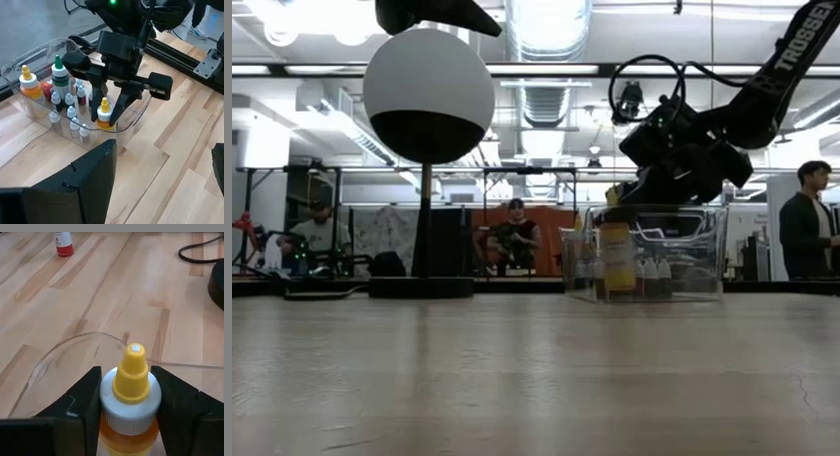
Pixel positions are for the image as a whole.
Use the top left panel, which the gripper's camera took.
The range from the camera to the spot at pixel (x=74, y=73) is 37.8 centimeters.
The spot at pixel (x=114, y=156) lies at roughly 10.0 centimeters from the camera.
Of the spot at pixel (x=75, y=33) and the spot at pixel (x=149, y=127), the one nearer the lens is the spot at pixel (x=149, y=127).
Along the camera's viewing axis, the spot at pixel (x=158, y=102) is 50.7 centimeters out.
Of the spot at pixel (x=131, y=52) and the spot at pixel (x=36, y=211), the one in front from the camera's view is the spot at pixel (x=36, y=211).
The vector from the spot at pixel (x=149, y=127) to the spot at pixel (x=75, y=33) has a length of 218.4 centimeters.
